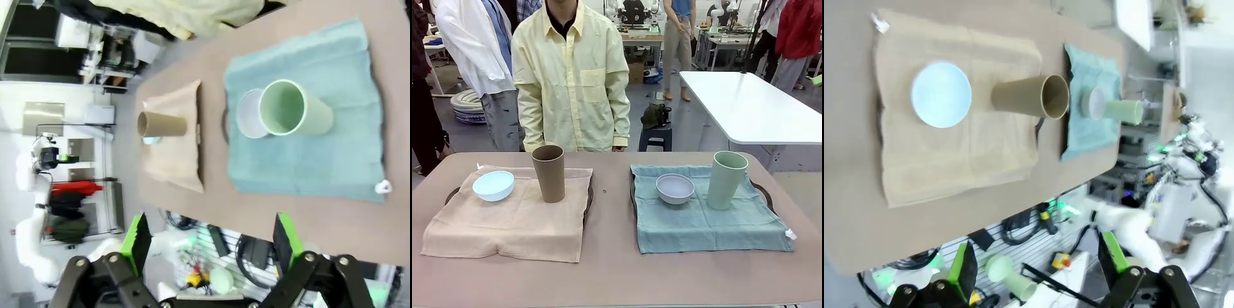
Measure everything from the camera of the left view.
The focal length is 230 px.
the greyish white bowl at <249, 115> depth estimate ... 21 in
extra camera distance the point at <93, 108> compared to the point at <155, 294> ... 26 in
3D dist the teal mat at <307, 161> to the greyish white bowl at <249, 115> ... 7 in
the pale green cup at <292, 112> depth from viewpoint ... 16 in
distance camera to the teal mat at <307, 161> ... 18 in
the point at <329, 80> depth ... 16 in
